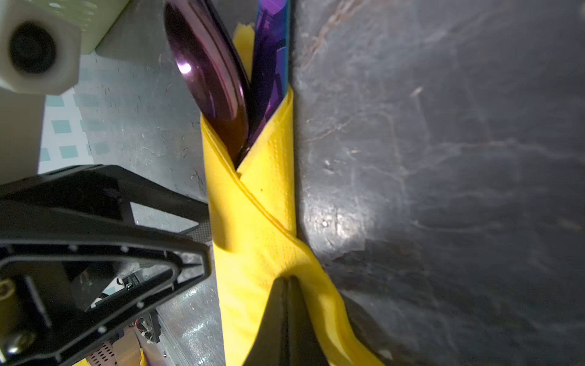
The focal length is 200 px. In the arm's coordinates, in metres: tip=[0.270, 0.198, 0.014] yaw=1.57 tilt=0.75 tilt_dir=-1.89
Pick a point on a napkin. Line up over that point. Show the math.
Napkin: pixel (253, 221)
Where the gripper would land: (292, 284)
Offset right in the picture ≈ -0.011 m
Offset up in the picture ≈ 0.033 m
Picture right, in the arm's axes = (cos(yaw), sin(yaw)) = (cos(1.57), sin(1.57)) = (0.001, 1.000)
Picture up, in the arm's axes = (-sin(yaw), cos(yaw)) = (-1.000, 0.001)
Move = offset right × picture right + offset up × picture up = -0.011 × (0.001, 1.000) + 0.033 × (-1.000, 0.001) = (-0.033, -0.011) m
Goal = tip + move = (0.270, 0.198) + (-0.033, -0.011) = (0.237, 0.187) m
Length of the move = √((-0.033)² + (-0.011)²) = 0.035 m
Lined up already (within 0.02 m)? 0.035 ≥ 0.02, so no
